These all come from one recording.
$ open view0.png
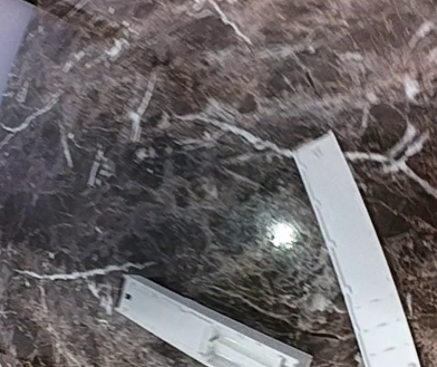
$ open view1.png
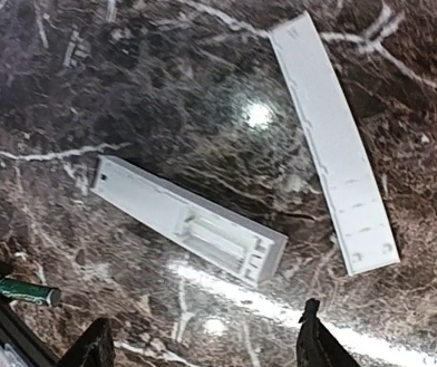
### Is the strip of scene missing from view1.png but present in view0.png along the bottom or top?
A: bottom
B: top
B

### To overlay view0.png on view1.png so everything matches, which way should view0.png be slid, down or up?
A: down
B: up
B

